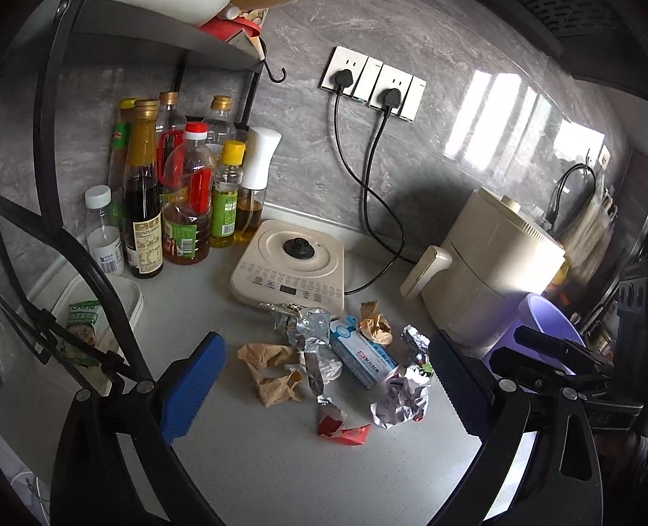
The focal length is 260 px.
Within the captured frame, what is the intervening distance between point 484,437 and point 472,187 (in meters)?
0.550

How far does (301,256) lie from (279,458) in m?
0.314

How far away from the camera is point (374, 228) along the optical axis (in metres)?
0.541

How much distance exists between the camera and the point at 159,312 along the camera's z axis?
28.7cm

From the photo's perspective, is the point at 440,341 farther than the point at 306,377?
No

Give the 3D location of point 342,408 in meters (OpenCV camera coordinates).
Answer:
(0.022, 0.174, 0.272)

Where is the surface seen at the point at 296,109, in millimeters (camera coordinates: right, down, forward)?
(-49, -274, 398)

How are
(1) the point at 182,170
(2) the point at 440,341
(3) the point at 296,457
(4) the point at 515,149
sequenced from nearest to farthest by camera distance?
(2) the point at 440,341, (3) the point at 296,457, (1) the point at 182,170, (4) the point at 515,149

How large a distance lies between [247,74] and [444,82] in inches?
14.19

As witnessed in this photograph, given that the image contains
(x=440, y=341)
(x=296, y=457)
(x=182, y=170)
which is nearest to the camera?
(x=440, y=341)

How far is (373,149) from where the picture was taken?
1.418ft

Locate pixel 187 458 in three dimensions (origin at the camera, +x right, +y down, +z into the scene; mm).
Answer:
(-132, 189, 166)

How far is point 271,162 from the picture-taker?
1.501 ft

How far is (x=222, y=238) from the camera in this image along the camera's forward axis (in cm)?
41.8

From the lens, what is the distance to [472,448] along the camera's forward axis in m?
0.247

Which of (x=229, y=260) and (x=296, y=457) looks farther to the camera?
(x=229, y=260)

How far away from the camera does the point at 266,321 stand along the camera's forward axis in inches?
13.50

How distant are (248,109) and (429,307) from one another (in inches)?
19.31

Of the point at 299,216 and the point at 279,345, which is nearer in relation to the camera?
the point at 279,345

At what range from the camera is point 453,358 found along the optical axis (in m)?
0.086

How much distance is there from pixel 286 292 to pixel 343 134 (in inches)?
11.74

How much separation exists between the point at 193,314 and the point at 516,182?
698 millimetres

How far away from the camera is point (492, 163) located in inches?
17.28
